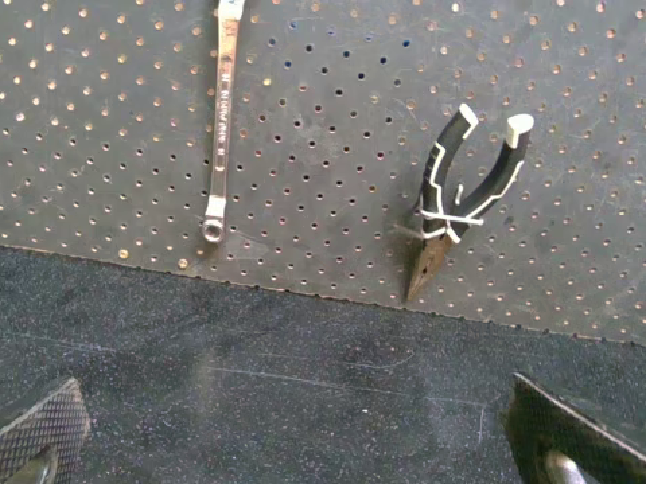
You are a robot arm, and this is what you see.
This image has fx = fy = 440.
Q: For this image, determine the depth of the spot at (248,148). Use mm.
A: 331 millimetres
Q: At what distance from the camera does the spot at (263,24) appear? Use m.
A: 0.294 metres
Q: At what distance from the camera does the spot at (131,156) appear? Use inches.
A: 13.0 inches
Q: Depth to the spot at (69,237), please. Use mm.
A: 360 millimetres
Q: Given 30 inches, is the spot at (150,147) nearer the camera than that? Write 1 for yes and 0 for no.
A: 1
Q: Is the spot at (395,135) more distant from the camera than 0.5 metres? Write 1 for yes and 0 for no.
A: 0
